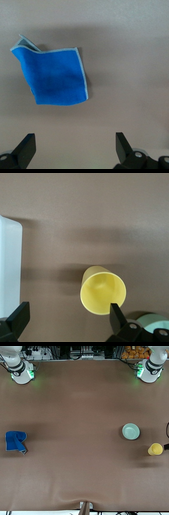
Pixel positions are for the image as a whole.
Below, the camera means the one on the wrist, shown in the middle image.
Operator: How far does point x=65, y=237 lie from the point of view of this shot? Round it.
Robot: 29 centimeters.
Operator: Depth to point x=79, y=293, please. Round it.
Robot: 31 centimeters.
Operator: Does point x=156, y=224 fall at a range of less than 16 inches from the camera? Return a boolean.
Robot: True
